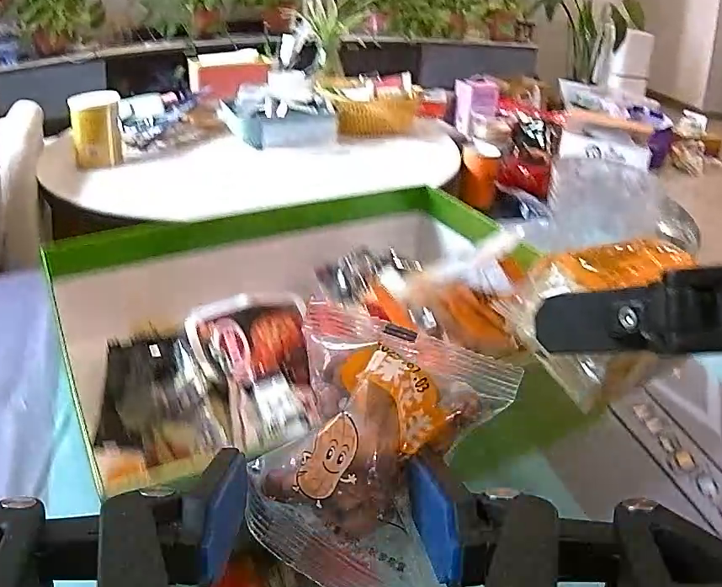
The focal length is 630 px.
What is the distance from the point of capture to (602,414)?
35.2 centimetres

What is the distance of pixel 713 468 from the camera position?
31.4 cm

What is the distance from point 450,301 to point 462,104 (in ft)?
8.148

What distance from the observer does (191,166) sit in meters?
0.976

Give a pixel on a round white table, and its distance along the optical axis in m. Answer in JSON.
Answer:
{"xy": [257, 176], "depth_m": 0.941}

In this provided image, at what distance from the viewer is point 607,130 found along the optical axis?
2.946ft

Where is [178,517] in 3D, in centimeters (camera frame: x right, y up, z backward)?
(-3.0, -3.8, -9.8)

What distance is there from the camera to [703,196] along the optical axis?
246.5 cm

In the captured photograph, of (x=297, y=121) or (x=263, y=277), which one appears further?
(x=297, y=121)

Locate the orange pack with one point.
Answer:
(618,264)

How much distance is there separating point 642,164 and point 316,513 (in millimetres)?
896

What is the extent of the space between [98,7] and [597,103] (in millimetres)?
2197

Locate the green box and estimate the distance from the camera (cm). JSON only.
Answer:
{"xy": [240, 231], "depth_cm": 40.7}

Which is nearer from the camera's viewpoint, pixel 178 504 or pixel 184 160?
pixel 178 504

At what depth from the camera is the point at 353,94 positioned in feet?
3.810

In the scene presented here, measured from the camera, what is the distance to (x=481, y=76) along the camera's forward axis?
110.40 inches

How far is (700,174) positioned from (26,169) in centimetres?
288.8

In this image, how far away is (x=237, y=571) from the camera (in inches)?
9.15

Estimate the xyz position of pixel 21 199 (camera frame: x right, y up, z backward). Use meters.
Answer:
(-0.482, 0.139, -0.802)

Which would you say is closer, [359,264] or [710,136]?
[359,264]
